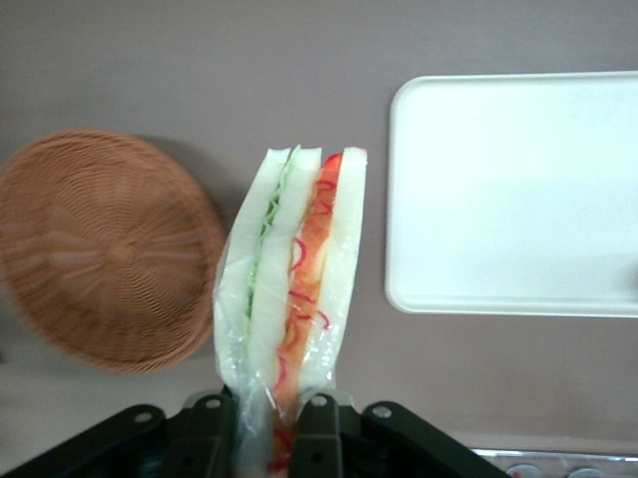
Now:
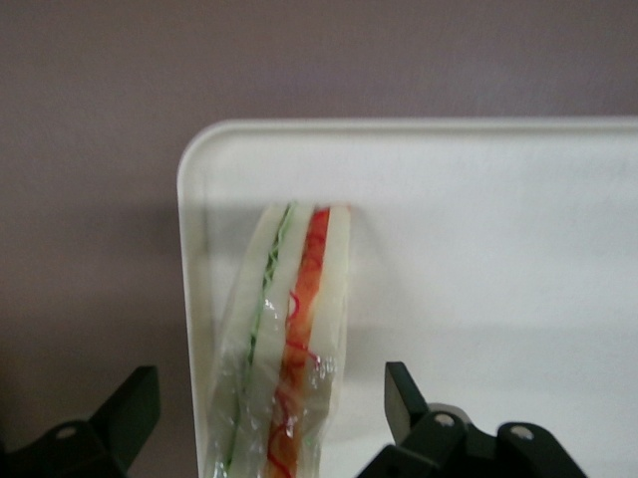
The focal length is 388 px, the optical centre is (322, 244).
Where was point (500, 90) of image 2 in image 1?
[559, 60]
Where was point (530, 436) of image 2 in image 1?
on the gripper
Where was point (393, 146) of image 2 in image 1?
[501, 91]
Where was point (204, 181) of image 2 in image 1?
[396, 112]
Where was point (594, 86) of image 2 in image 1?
[609, 56]
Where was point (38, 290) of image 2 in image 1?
hidden
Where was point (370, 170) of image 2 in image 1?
[487, 105]
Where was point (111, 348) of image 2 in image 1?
hidden
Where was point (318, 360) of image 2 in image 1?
moved
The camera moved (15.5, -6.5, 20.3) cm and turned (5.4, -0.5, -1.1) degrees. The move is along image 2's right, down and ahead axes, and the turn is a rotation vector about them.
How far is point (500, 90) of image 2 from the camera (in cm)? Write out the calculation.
In image 1: (559, 60)
Lens distortion: small
Without the rotation = (559, 60) rotated by (-5.4, 0.5, 1.1) degrees = (558, 107)
Shift in x = 558 - 500 = 58 px
Pixels from centre = 558 - 322 = 236 px
Depth = (focal length × move right - pixels from centre × move ahead) / shift = (388 × 15.5 - 236 × 20.3) / 58 = (6014 - 4790.8) / 58 = 1223.2 / 58 = 21.1 cm
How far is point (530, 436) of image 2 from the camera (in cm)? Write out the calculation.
In image 1: it moves with the camera, so can't triangulate
Estimated depth ≈ 9.7 cm
